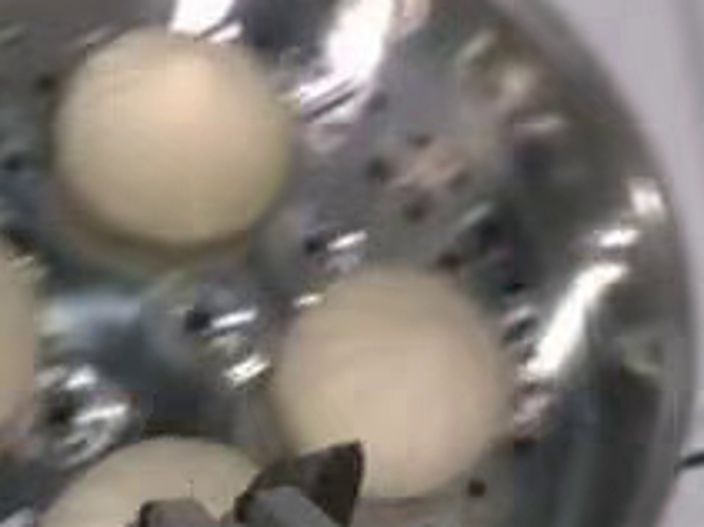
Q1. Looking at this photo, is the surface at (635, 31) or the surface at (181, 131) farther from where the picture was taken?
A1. The surface at (635, 31)

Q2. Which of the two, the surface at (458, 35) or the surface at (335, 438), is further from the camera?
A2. The surface at (458, 35)

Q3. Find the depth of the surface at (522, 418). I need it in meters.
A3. 0.379 m

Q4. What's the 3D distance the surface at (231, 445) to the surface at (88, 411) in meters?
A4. 0.044 m

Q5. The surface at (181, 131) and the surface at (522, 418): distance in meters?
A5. 0.149 m

